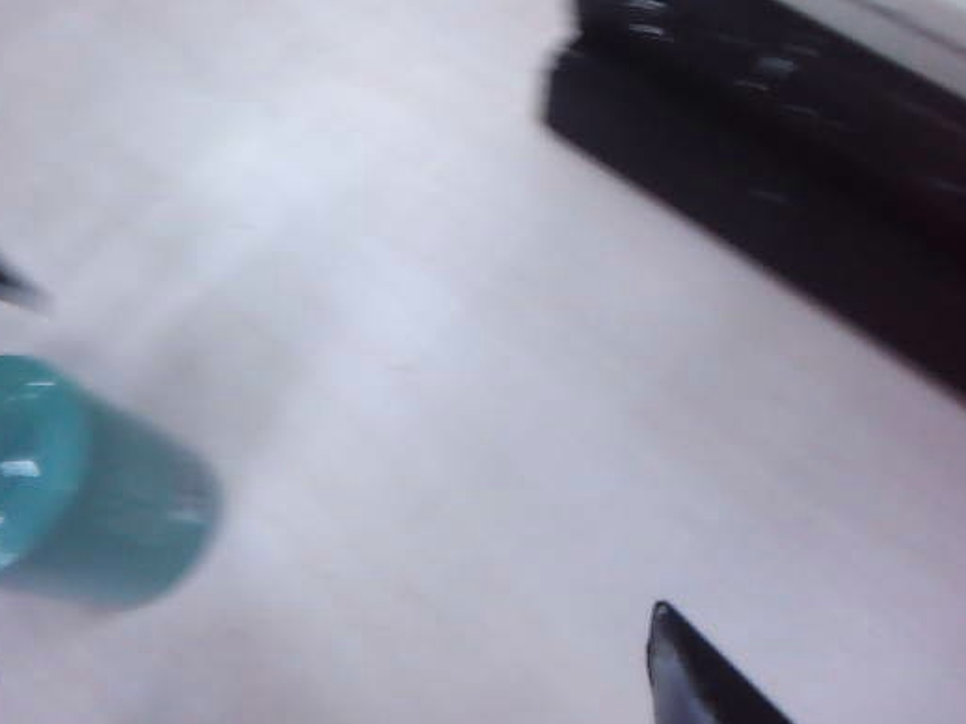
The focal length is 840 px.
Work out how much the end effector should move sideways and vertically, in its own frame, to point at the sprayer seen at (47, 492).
left 6.4cm, then down 4.3cm
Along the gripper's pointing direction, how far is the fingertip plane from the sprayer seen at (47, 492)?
6.2cm
